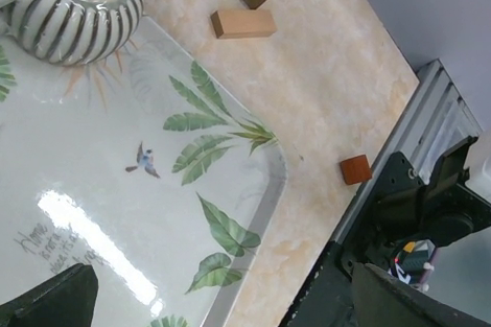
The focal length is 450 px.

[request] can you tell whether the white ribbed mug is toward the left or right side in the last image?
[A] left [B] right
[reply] A
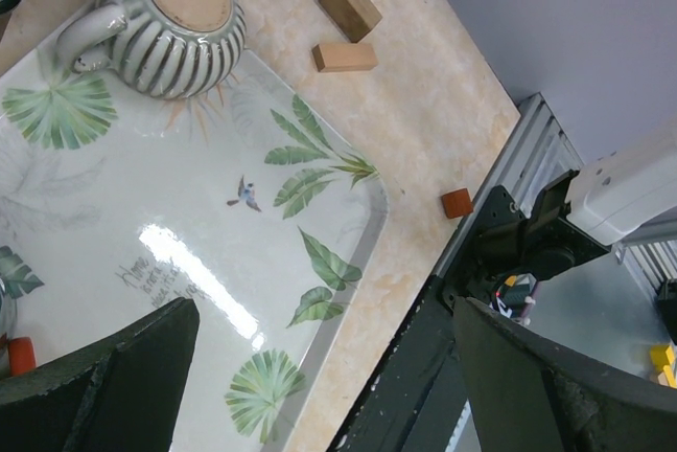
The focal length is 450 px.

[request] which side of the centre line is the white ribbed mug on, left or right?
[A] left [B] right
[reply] A
